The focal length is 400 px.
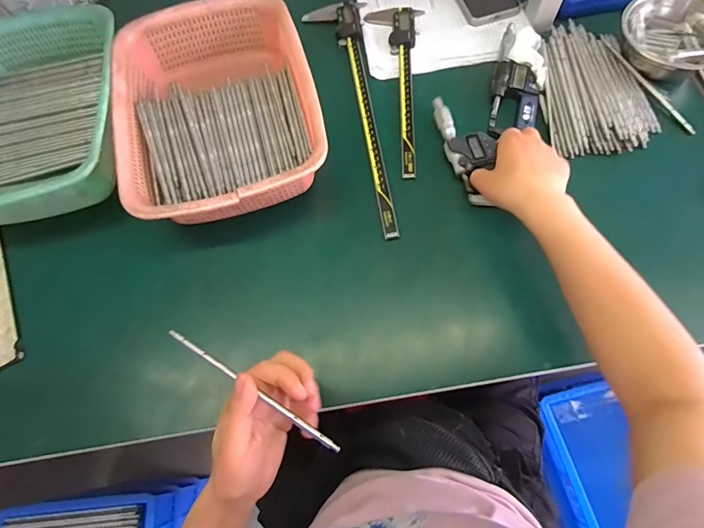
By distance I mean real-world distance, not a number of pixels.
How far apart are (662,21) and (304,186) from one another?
1.596ft

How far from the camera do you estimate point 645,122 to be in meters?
0.474

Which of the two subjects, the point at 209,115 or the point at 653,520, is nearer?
the point at 653,520

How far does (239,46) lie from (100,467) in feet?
3.131

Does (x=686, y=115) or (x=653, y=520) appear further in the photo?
(x=686, y=115)

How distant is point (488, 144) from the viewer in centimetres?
46.1

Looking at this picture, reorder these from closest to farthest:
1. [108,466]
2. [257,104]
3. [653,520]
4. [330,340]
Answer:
[653,520] → [330,340] → [257,104] → [108,466]

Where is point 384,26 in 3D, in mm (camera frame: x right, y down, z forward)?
(46, -331, 565)

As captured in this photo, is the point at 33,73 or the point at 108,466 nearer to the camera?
the point at 33,73

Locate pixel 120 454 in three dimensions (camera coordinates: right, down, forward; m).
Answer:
(-0.535, 0.439, 0.933)

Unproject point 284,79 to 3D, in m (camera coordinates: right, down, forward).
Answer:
(-0.082, -0.227, 0.496)

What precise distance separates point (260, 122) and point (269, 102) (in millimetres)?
33

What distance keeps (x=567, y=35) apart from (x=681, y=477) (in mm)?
504

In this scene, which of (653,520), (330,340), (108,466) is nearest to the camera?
(653,520)

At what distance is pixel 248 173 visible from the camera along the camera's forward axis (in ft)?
1.425

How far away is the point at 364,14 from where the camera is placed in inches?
22.87

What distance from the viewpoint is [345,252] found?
1.513ft

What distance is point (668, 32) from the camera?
485 millimetres

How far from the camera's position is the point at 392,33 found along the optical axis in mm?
555

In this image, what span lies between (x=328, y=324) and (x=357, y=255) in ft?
0.274

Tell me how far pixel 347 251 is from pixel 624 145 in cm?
33.8

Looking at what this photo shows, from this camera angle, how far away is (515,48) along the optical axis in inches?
19.79

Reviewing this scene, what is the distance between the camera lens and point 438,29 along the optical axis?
558 millimetres
